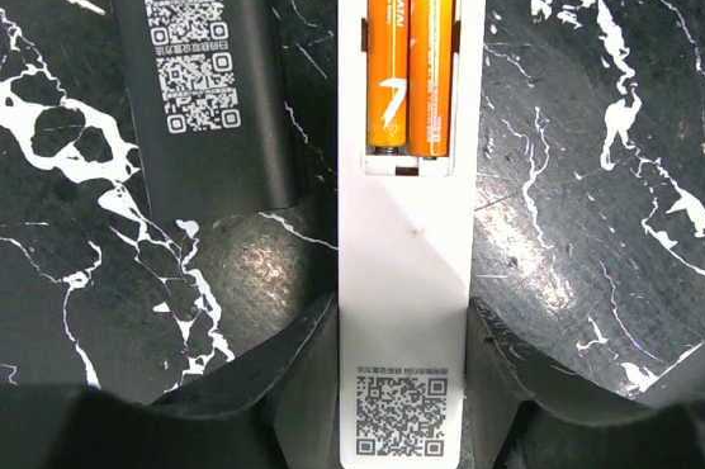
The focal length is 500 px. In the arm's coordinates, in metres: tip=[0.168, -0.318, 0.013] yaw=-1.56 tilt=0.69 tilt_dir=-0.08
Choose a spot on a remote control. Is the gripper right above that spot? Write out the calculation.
Remote control: at (402, 252)
Spot straight below the gripper: (401, 307)
Offset right in the image: about -0.002 m
Offset up in the image: about 0.019 m
Image right, in the arm's axes = (cos(yaw), sin(yaw)) = (cos(-1.56), sin(-1.56)) = (0.011, -1.000)
Image up, in the arm's axes = (-sin(yaw), cos(yaw)) = (1.000, 0.011)
Move = offset right * image right + offset up * image up = -0.002 * (0.011, -1.000) + 0.019 * (1.000, 0.011) = (0.019, 0.002) m
Goal = tip + move = (0.168, -0.318) + (0.019, 0.002) = (0.187, -0.316) m
Length of the move = sqrt(0.019^2 + 0.002^2) = 0.019 m
Lined up (within 0.02 m)? 0.019 < 0.02, so yes
